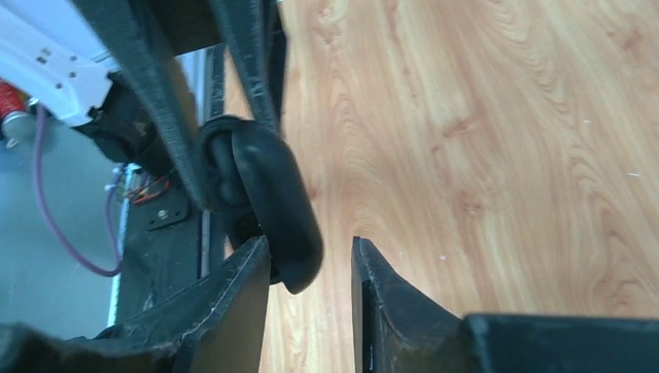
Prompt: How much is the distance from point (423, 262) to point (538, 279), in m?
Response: 0.097 m.

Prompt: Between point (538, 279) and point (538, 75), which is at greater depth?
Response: Point (538, 75).

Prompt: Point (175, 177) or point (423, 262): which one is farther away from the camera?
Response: Point (175, 177).

